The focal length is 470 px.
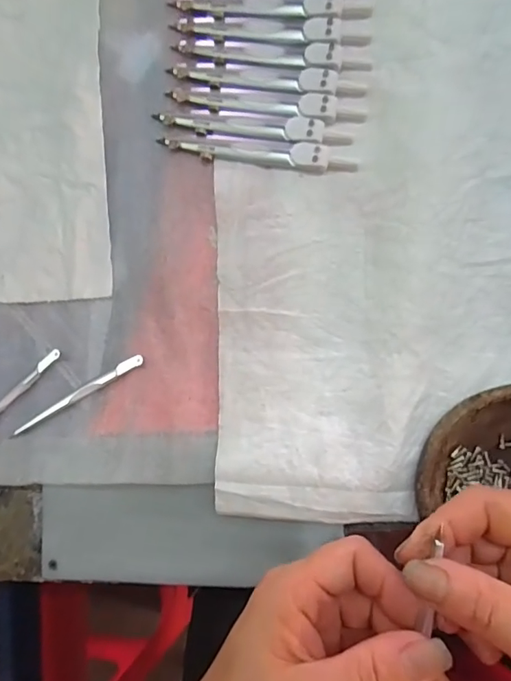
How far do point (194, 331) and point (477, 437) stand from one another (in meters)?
0.183

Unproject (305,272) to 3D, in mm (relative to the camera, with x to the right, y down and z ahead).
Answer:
(32, -42, 296)

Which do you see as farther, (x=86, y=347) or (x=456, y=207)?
(x=86, y=347)

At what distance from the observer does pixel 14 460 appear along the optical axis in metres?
0.318

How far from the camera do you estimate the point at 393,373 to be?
0.276 metres

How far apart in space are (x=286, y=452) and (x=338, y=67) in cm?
24.0

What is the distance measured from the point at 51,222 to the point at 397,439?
26.7 cm

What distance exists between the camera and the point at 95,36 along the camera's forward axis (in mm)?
316

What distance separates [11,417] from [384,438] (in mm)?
251

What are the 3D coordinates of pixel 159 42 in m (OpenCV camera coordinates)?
(-0.065, -0.201, 0.318)

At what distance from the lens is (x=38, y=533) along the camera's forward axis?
1.055 ft

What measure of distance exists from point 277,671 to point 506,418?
0.181 m

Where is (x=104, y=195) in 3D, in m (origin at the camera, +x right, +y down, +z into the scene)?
(-0.101, -0.097, 0.316)

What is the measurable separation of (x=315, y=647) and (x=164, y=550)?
124 millimetres

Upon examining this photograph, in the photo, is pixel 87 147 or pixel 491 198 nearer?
pixel 491 198

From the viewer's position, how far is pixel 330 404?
11.38 inches

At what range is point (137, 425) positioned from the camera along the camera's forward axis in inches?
12.04

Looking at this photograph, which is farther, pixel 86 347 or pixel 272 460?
pixel 86 347

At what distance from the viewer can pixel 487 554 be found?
0.209m

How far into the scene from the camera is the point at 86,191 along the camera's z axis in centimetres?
31.7

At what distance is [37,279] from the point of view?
1.067 ft
